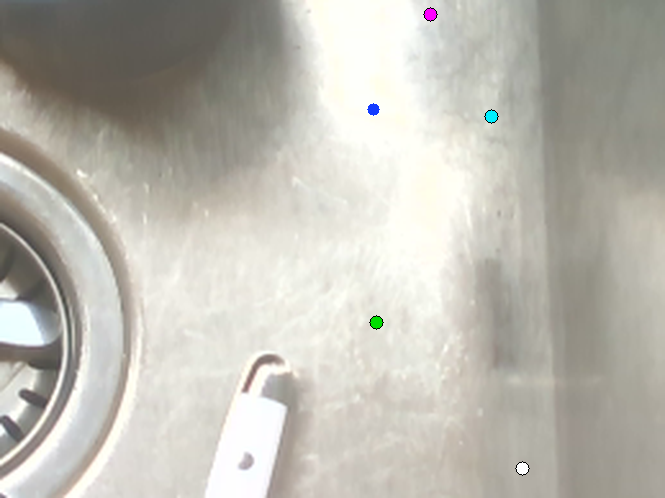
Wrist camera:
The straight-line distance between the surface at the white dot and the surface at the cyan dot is 4 inches.
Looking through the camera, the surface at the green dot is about 17 inches away.
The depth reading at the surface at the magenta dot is 18 inches.
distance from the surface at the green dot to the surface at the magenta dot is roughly 4 inches
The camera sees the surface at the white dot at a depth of 17 inches.
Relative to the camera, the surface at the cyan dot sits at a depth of 18 inches.
